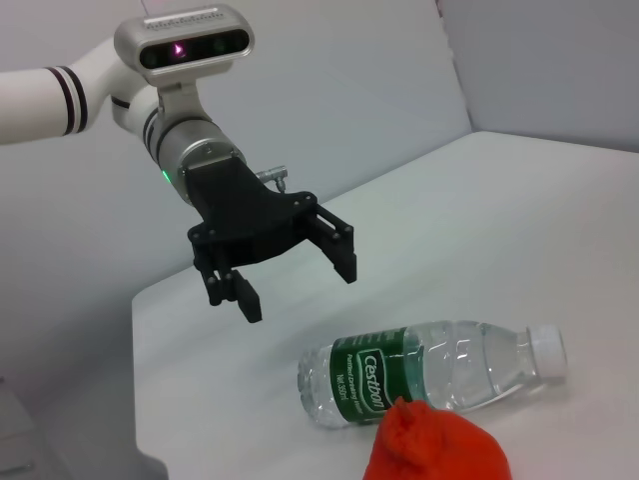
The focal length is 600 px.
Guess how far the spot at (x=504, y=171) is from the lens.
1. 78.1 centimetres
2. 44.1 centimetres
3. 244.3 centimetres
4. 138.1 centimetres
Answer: 1
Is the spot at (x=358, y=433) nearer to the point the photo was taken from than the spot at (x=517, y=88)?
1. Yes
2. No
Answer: 1
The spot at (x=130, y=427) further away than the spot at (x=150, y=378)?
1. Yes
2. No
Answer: 1
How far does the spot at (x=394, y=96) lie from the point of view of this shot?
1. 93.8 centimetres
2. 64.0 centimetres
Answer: 1
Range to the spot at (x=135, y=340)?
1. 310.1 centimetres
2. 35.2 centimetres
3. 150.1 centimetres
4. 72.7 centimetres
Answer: 4
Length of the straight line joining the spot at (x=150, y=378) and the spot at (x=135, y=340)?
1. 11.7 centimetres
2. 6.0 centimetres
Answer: 1
